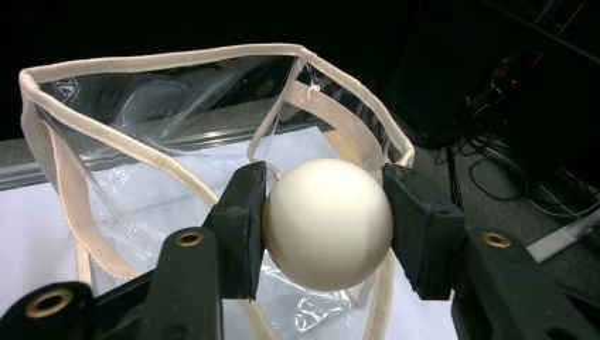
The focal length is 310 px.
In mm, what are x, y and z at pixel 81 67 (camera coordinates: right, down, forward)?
(-140, -66, 196)

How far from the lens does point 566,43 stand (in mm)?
752

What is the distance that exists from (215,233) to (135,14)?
1089mm

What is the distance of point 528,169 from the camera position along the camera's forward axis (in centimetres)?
143.3

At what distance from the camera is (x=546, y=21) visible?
4.634 feet

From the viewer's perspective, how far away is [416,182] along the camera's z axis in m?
0.088

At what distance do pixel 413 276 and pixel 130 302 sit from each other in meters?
0.066

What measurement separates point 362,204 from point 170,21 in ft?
3.623

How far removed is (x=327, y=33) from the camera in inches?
48.48

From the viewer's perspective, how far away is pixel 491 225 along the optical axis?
1.294m

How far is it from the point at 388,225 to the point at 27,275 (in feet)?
1.187

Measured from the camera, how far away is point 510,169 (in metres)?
1.540

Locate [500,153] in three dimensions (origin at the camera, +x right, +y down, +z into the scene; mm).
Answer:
(1059, -83, 1612)

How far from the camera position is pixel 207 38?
1.070 m

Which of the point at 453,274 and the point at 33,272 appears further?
the point at 33,272

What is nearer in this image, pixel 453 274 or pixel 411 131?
pixel 453 274

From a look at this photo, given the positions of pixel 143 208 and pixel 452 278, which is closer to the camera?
pixel 452 278

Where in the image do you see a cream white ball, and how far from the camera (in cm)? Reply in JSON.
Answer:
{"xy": [326, 224], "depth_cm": 8.4}
